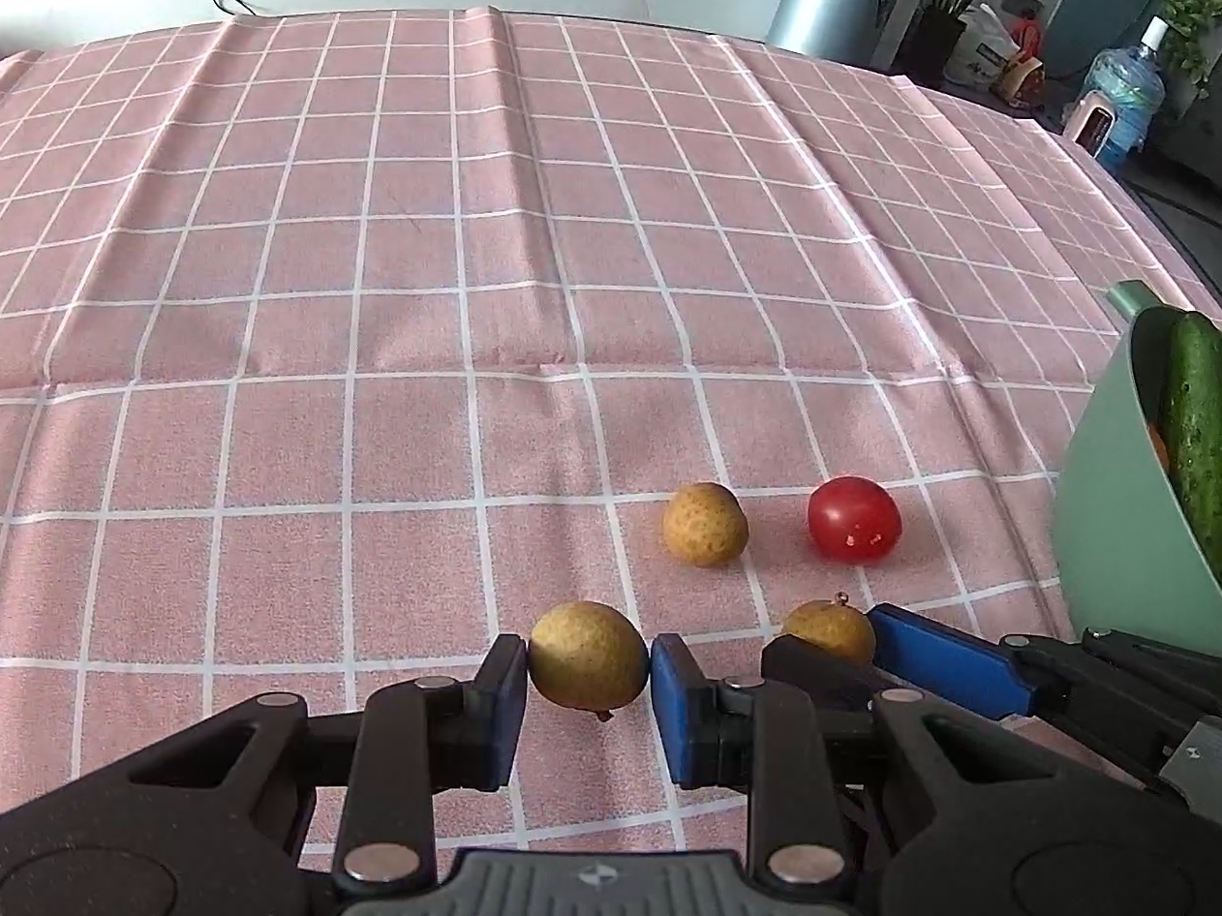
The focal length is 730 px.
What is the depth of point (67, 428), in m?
0.189
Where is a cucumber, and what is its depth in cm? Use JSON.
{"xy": [1198, 426], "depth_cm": 20.4}
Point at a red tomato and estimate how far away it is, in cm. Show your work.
Position in the image: (853, 518)
Edge pixels: (855, 477), (855, 563)
Span in pixels = 563 - 477 = 86 px
Real span: about 2.6 cm
Distance = focal length * real span / span in pixels = 730 * 2.6 / 86 = 22.1 cm
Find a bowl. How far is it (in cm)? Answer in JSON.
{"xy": [1127, 553], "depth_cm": 17.2}
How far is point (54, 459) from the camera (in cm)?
18.2
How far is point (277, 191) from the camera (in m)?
0.271
